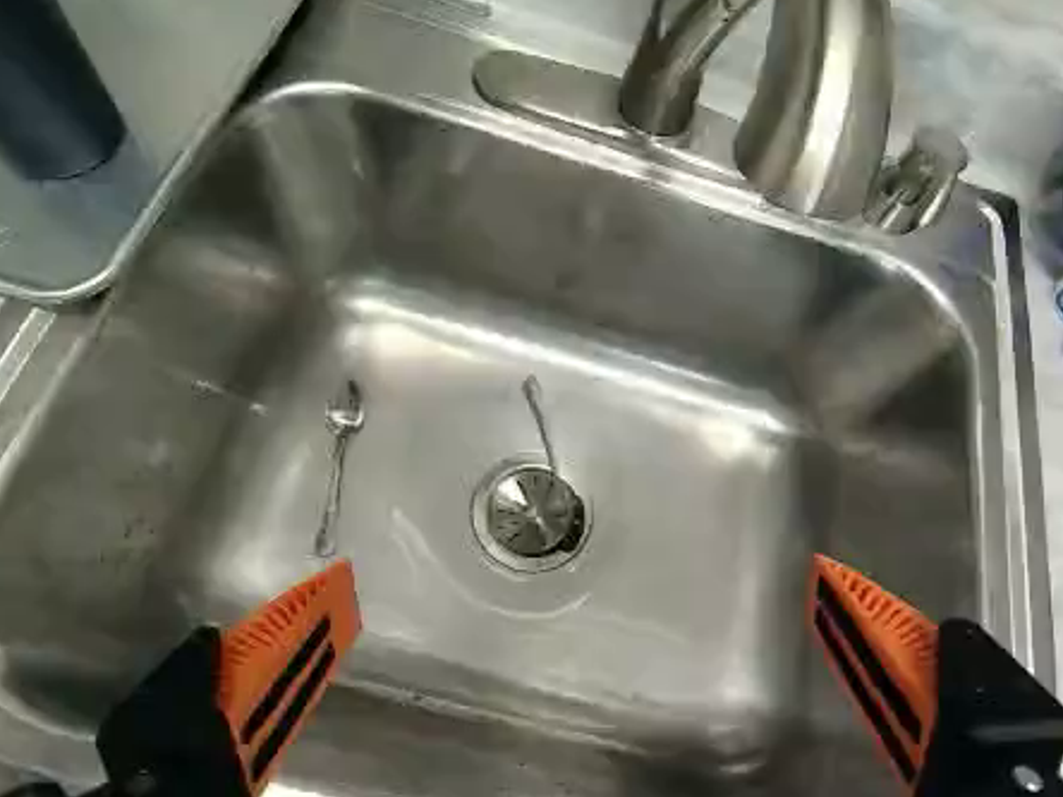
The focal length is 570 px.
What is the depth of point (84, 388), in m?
0.32
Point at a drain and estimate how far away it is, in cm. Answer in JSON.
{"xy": [532, 520], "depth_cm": 54.1}
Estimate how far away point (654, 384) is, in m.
0.59
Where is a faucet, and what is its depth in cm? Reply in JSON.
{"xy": [808, 149], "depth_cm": 18.8}
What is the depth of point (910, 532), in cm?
41.8
